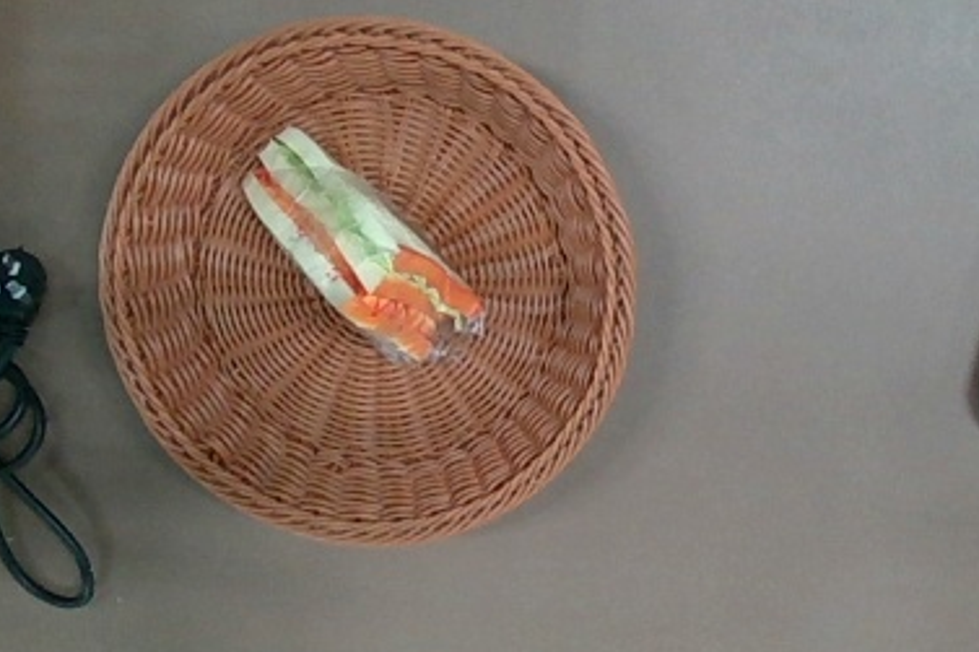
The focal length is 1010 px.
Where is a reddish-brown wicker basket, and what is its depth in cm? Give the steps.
Location: (333, 442)
Edges: (102, 281), (634, 281)
Apparent size = 634 - 102 = 532 px
Real size ≈ 29.5 cm
Distance from the camera = focal length * real size / apparent size = 1010 * 29.5 / 532 = 56.0 cm
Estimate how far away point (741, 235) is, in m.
0.603
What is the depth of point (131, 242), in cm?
55.8
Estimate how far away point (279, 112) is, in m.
0.567
